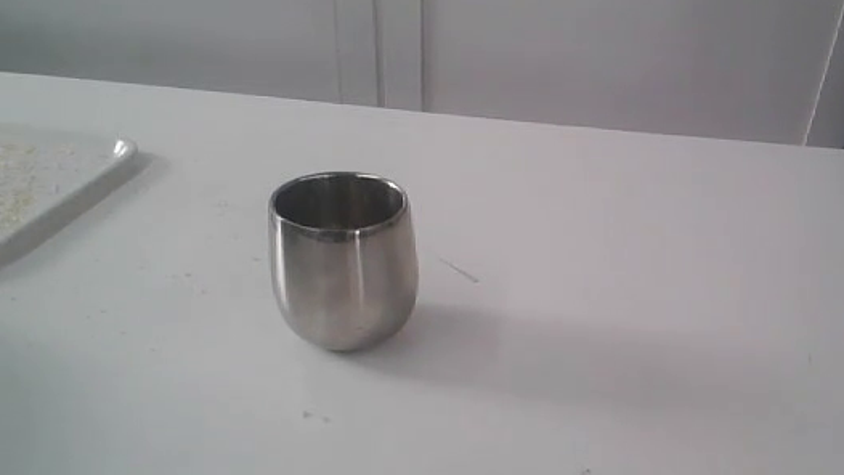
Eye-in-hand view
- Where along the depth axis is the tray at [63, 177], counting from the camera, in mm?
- 559 millimetres
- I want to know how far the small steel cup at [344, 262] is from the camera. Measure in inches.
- 14.5 inches
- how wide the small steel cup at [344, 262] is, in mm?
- 71 millimetres
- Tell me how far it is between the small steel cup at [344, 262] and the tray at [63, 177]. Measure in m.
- 0.312 metres
